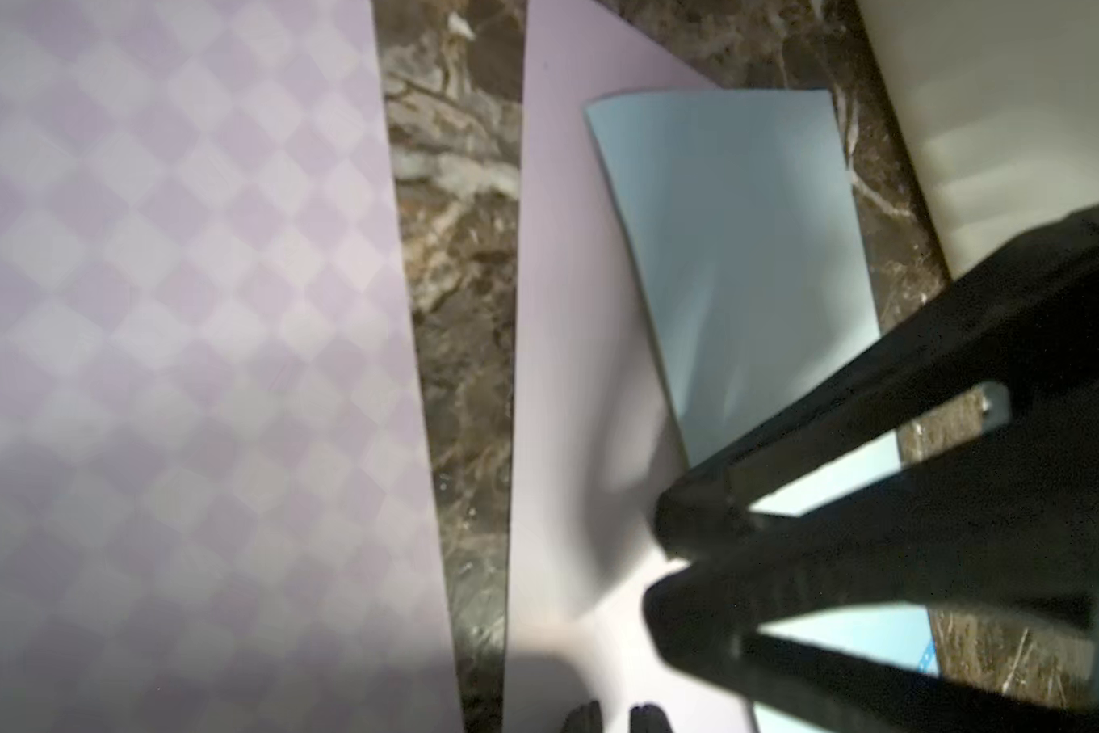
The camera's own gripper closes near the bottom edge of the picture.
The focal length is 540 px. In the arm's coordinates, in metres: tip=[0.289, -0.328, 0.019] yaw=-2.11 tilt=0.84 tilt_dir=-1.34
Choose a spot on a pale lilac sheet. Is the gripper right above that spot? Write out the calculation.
Pale lilac sheet: at (573, 328)
Going straight down, the gripper lands at: (590, 718)
Error right in the picture ≈ -0.006 m
Error up in the picture ≈ 0.066 m
Picture right, in the arm's axes = (cos(yaw), sin(yaw)) = (cos(-2.11), sin(-2.11)) = (-0.513, -0.858)
Picture up, in the arm's axes = (-sin(yaw), cos(yaw)) = (0.858, -0.513)
Move = error right × picture right + error up × picture up = -0.006 × (-0.513, -0.858) + 0.066 × (0.858, -0.513) = (0.060, -0.029) m
Target = tip + move = (0.289, -0.328) + (0.060, -0.029) = (0.349, -0.357) m
Distance to move = √(0.060² + (-0.029)²) = 0.067 m
Lined up (within 0.02 m)? 0.067 ≥ 0.02, so no
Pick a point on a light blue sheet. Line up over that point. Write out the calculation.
Light blue sheet: at (735, 271)
Going straight down, the gripper lands at: (590, 718)
Error right in the picture ≈ 0.041 m
Error up in the picture ≈ 0.086 m
Picture right, in the arm's axes = (cos(yaw), sin(yaw)) = (cos(-2.11), sin(-2.11)) = (-0.513, -0.858)
Picture up, in the arm's axes = (-sin(yaw), cos(yaw)) = (0.858, -0.513)
Move = error right × picture right + error up × picture up = 0.041 × (-0.513, -0.858) + 0.086 × (0.858, -0.513) = (0.053, -0.079) m
Target = tip + move = (0.289, -0.328) + (0.053, -0.079) = (0.342, -0.407) m
Distance to move = √(0.053² + (-0.079)²) = 0.095 m
Already lined up (within 0.02 m)? 0.095 ≥ 0.02, so no
